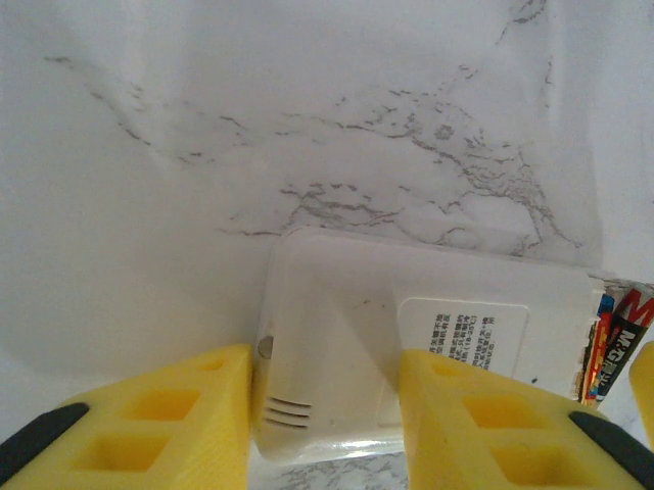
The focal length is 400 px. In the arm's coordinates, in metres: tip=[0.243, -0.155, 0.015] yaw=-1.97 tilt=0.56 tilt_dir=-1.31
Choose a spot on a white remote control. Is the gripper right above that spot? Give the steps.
White remote control: pixel (336, 306)
Spot straight below the gripper: (329, 367)
Offset right in the image ~ -0.004 m
Offset up in the image ~ 0.019 m
Image right, in the arm's axes = (cos(yaw), sin(yaw)) = (cos(-1.97), sin(-1.97)) = (-0.389, -0.921)
Image up, in the arm's axes = (-sin(yaw), cos(yaw)) = (0.921, -0.389)
Move = offset right * image right + offset up * image up = -0.004 * (-0.389, -0.921) + 0.019 * (0.921, -0.389) = (0.019, -0.004) m
Goal = tip + move = (0.243, -0.155) + (0.019, -0.004) = (0.262, -0.159) m
Distance to move = sqrt(0.019**2 + (-0.004)**2) = 0.019 m
Lined up (within 0.02 m)? 0.019 < 0.02, so yes
